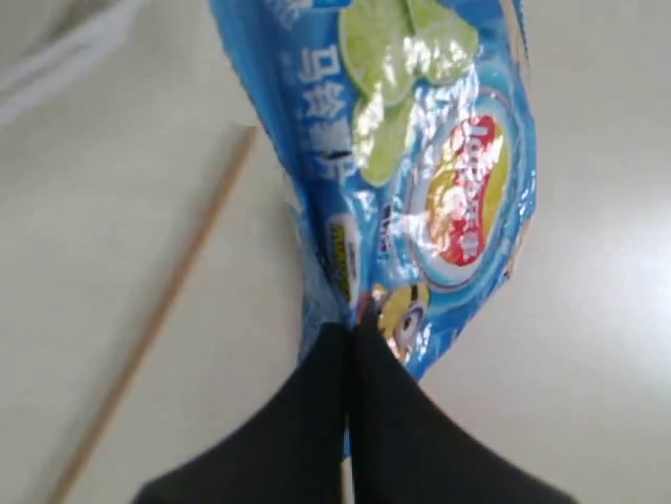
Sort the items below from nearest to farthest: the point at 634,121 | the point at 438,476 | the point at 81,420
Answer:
the point at 438,476
the point at 81,420
the point at 634,121

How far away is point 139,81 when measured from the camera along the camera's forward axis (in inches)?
11.37

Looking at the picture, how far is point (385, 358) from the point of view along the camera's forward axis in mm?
100

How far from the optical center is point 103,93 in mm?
280

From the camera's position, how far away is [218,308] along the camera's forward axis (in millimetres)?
309

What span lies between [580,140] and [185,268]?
343 mm

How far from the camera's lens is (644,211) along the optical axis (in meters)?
0.478

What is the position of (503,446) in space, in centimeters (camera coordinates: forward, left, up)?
(40.6, -13.2, -16.9)

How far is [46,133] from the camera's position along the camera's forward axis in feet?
0.881

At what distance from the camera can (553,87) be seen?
43.2 centimetres

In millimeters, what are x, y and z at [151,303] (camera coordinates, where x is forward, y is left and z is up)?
(293, 103, -42)

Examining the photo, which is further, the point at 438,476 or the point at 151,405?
the point at 151,405

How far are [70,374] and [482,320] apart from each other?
0.282m

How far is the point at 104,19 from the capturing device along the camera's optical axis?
28.0cm

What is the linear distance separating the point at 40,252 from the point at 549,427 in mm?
394

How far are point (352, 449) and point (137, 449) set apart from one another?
232 millimetres

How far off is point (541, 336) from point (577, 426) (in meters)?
0.089

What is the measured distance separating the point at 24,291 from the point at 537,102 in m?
0.381

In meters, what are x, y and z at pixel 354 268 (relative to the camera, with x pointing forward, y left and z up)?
(0.111, -0.004, -0.008)

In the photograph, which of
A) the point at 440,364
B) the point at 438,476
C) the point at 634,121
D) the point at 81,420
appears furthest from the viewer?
the point at 634,121

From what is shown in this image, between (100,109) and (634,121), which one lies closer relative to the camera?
(100,109)

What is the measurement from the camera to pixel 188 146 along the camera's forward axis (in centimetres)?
30.2

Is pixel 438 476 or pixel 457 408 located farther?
pixel 457 408
